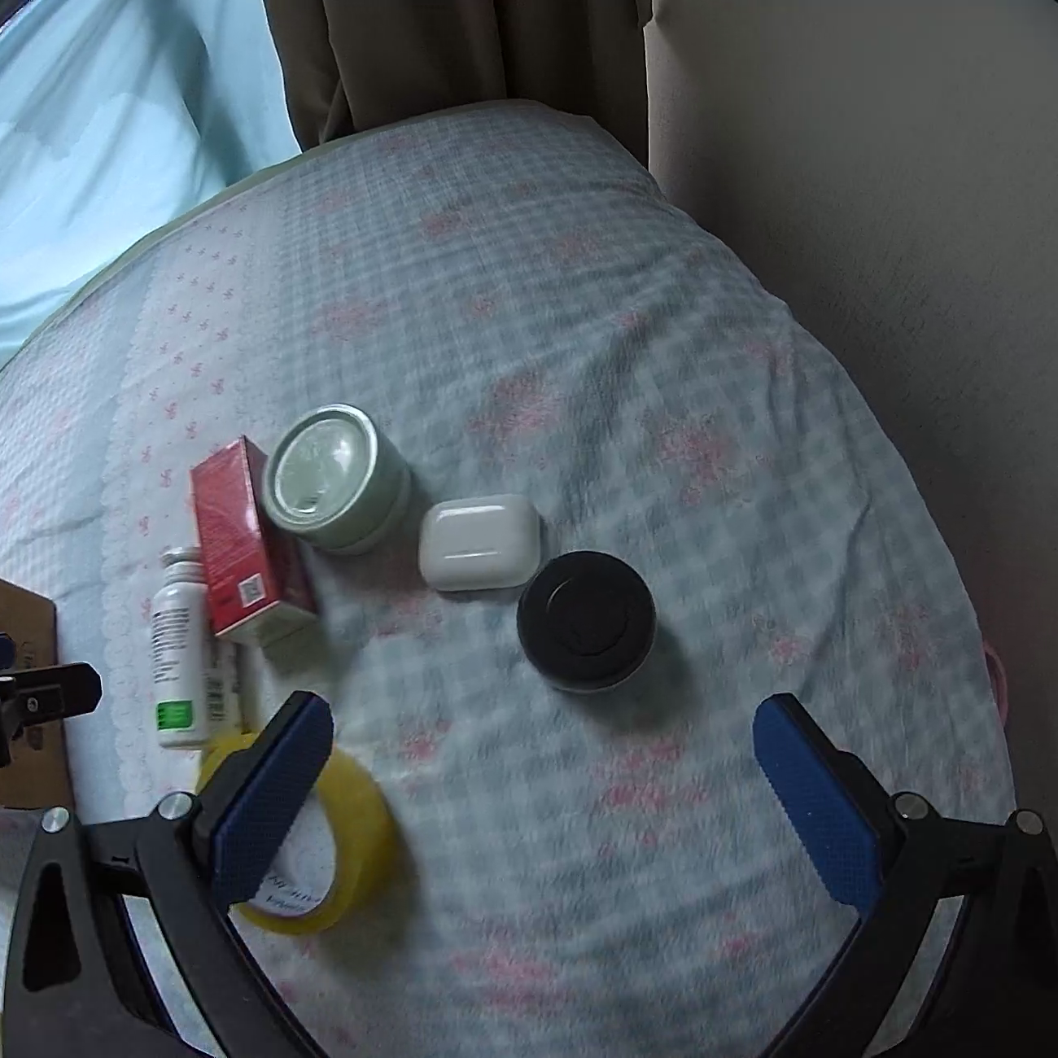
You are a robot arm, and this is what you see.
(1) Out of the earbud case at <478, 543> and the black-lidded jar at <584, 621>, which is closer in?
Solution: black-lidded jar
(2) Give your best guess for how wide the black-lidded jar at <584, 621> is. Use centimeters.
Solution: 5.2
